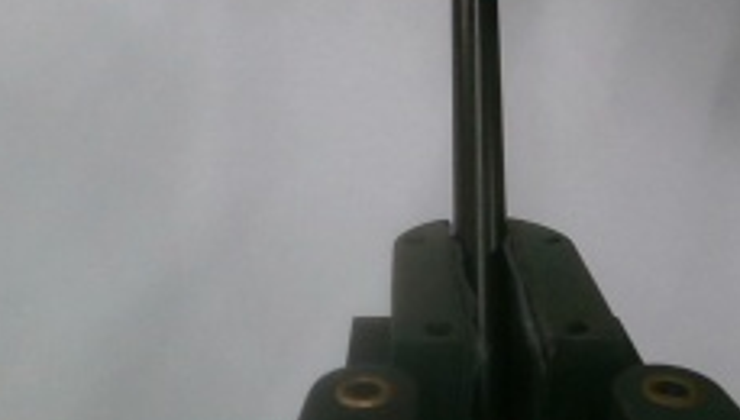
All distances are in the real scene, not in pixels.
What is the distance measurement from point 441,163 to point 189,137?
2.84 inches

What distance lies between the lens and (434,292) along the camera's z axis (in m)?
0.089

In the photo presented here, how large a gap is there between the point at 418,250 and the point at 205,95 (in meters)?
0.124

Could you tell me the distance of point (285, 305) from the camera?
17.6 centimetres

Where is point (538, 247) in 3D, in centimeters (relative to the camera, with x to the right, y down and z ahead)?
(2.5, 0.5, 10.1)

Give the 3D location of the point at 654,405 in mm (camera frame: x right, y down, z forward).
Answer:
(28, 19, 67)

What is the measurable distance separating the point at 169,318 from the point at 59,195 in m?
0.045

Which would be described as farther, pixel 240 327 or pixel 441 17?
pixel 441 17

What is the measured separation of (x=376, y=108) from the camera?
0.705 ft

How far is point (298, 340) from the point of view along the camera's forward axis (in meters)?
0.171

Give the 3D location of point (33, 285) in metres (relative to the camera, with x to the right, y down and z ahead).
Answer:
(-0.079, 0.018, 0.170)

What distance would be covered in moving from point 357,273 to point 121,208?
0.207 ft

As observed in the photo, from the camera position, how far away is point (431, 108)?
0.218 meters

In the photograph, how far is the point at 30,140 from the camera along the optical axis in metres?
0.192

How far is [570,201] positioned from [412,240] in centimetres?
10.9

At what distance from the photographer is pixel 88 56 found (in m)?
0.210

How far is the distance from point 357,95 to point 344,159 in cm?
2.5

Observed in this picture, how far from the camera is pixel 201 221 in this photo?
7.31 inches

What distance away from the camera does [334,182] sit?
0.198 metres

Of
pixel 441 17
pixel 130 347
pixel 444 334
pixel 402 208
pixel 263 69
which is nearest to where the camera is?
pixel 444 334

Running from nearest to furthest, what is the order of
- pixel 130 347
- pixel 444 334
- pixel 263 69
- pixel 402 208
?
1. pixel 444 334
2. pixel 130 347
3. pixel 402 208
4. pixel 263 69

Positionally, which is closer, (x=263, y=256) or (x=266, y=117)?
(x=263, y=256)
